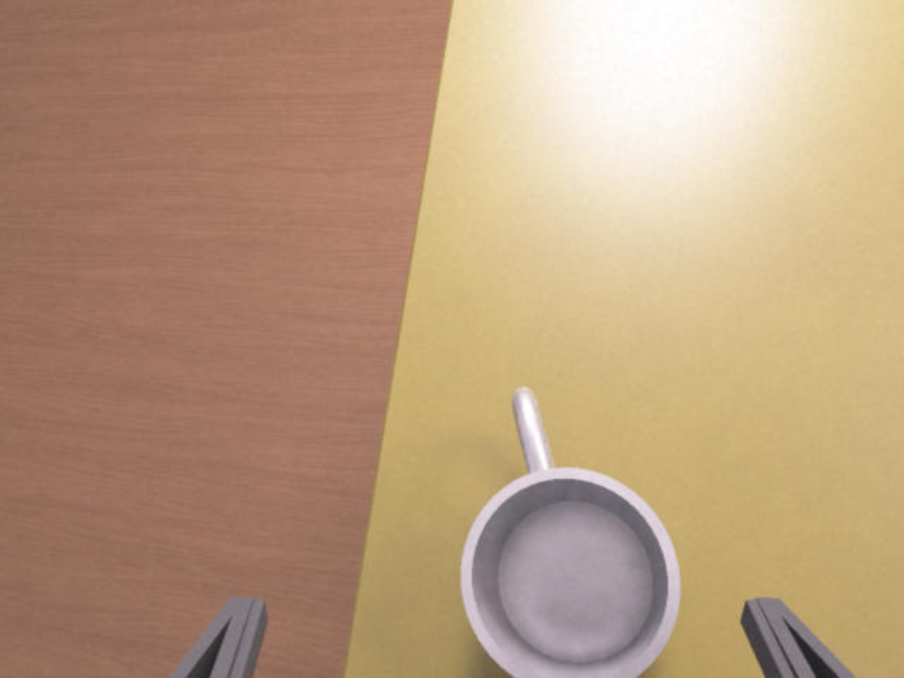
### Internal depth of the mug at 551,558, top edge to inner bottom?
roughly 2.5 inches

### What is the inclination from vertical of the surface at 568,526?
roughly 90°

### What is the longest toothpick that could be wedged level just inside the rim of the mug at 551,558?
roughly 2.6 inches

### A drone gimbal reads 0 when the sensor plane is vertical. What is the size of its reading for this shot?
roughly 68°

